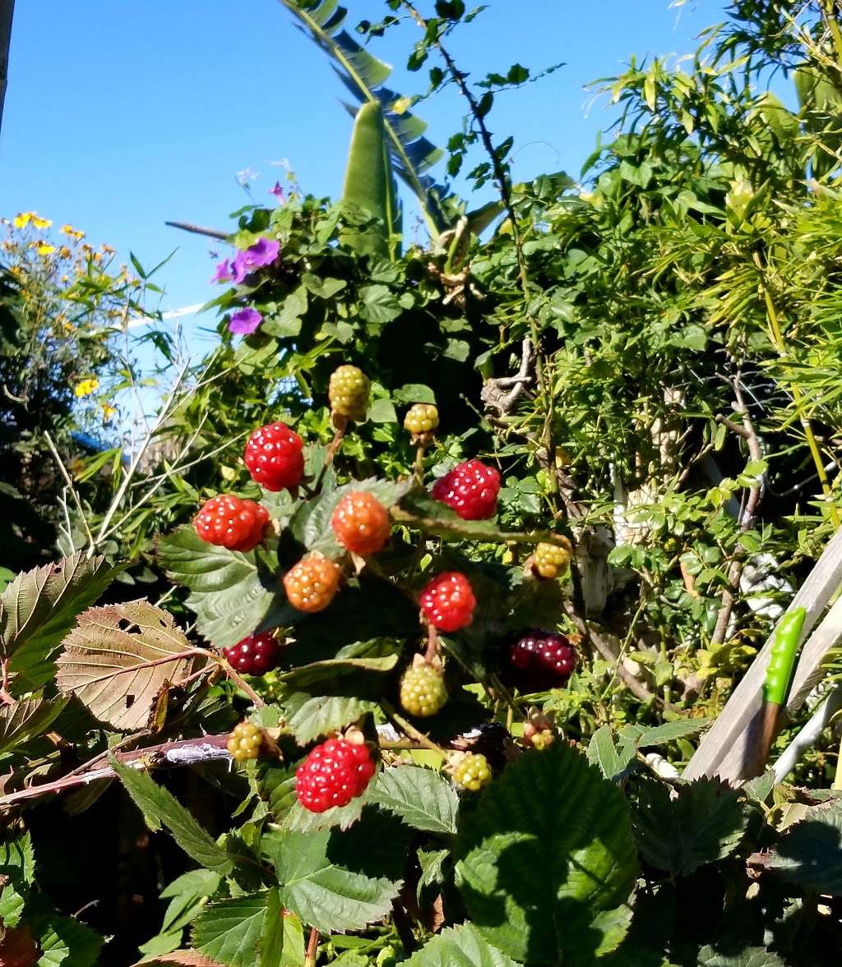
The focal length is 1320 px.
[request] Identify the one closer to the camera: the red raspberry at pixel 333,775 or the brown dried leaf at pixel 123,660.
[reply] The red raspberry, it seems.
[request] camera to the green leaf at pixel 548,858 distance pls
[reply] 39 cm from the camera.
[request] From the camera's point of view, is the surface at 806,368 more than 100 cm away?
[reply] No
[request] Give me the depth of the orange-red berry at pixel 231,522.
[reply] That's 36 cm.
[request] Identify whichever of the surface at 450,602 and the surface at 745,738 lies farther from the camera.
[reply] The surface at 745,738 is more distant.
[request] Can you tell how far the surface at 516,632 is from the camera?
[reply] Its depth is about 39 cm.
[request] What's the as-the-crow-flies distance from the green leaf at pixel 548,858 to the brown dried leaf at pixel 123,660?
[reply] approx 17 cm
